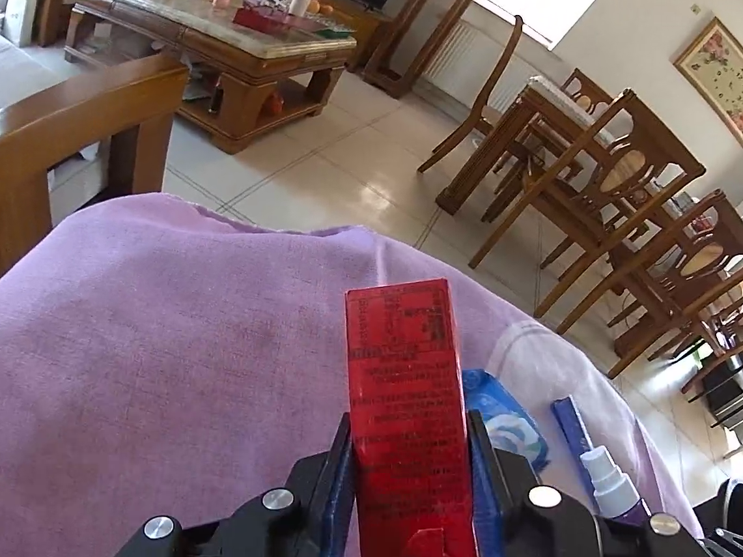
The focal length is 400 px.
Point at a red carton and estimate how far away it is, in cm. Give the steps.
Position in the image: (405, 371)
Edge pixels: (352, 437), (465, 428)
Apparent size = sqrt((465 - 352)^2 + (437 - 428)^2) = 113 px
Real size: about 2.9 cm
Depth = focal length * real size / apparent size = 400 * 2.9 / 113 = 10.3 cm
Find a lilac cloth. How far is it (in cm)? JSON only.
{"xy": [159, 362], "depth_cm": 13.6}
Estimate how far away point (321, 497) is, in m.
0.079
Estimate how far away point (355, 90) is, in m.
2.339
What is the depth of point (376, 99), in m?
2.378
